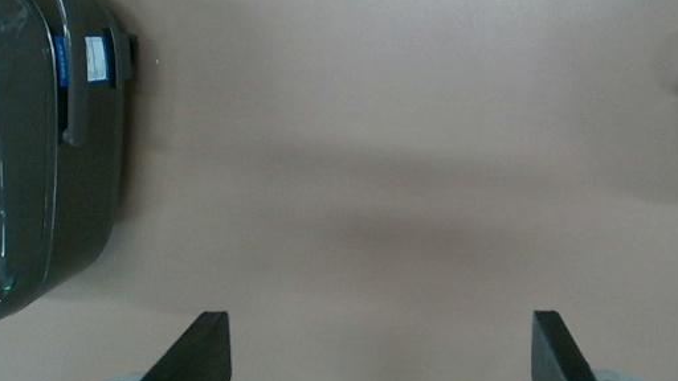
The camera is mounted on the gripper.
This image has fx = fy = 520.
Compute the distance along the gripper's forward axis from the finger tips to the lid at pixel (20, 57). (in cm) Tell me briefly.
Roughly 28.2 cm.
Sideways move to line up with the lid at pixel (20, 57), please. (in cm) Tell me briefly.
Looks like 32.9 cm left.
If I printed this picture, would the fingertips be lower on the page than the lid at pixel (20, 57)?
Yes.
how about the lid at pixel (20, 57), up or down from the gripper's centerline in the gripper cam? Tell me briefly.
Up, in the camera frame.
